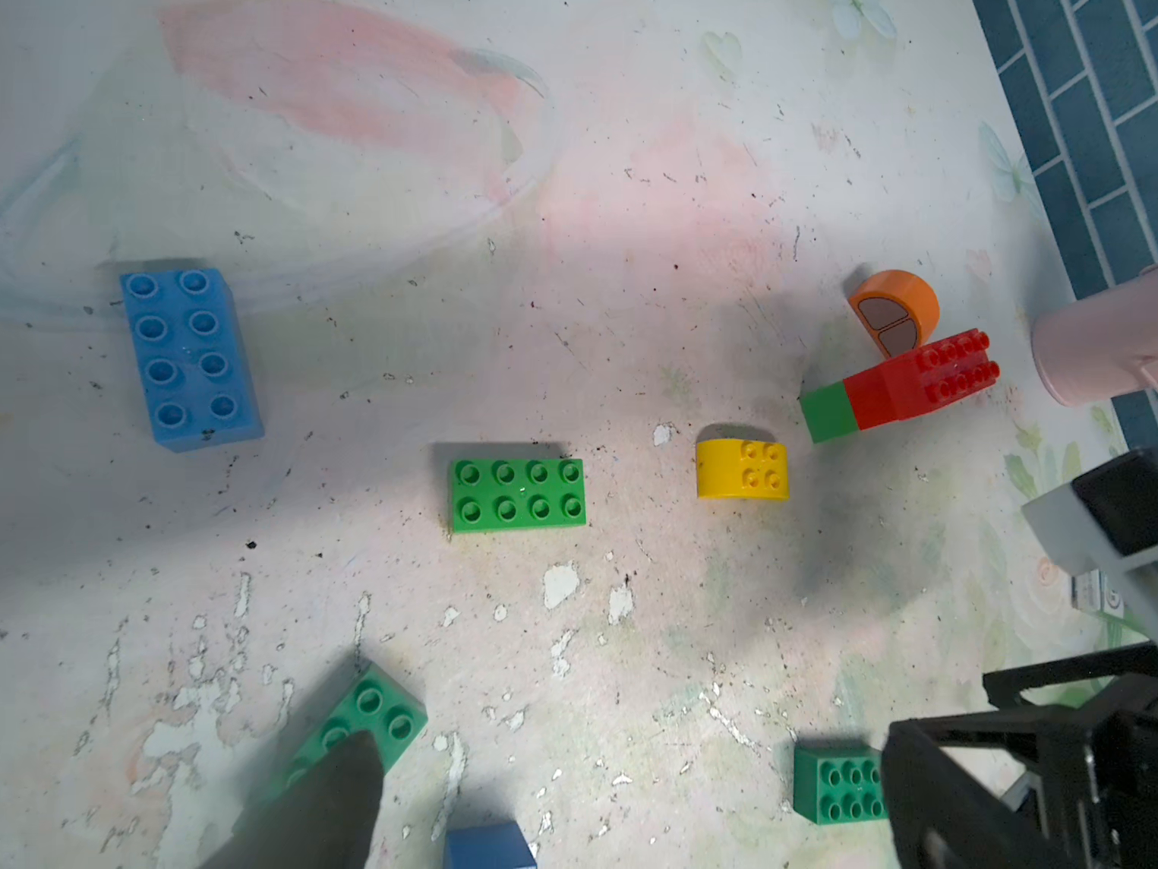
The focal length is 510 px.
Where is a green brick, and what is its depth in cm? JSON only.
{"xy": [503, 494], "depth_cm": 24.0}
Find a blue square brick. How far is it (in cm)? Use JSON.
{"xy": [178, 304], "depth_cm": 20.1}
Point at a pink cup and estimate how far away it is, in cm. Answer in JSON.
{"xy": [1135, 339], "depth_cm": 43.2}
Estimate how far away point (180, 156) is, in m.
0.227
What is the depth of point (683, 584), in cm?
29.2
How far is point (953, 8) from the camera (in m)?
0.542
